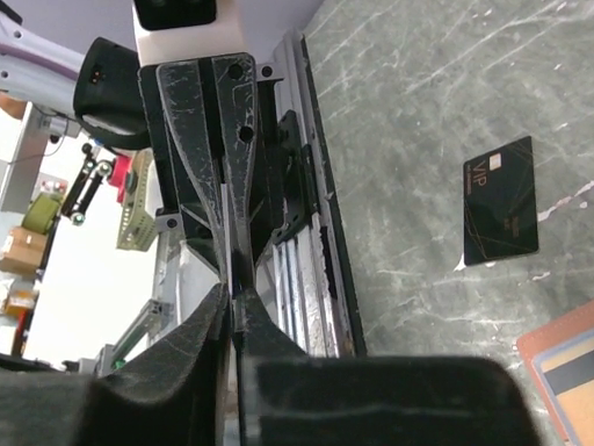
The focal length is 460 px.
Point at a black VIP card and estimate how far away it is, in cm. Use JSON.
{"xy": [500, 207], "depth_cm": 31.5}
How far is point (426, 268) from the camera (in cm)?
35.7
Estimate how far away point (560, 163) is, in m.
0.286
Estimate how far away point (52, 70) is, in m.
0.373
